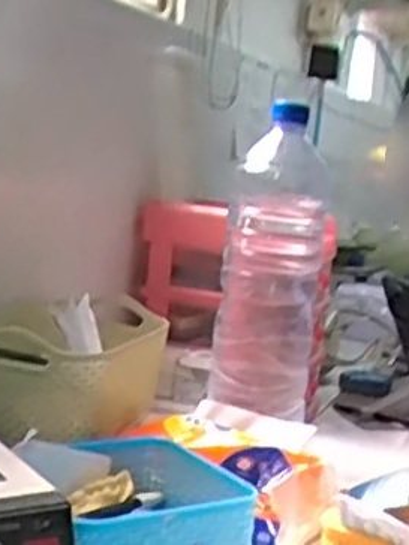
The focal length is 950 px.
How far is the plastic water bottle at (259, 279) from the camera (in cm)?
80.4
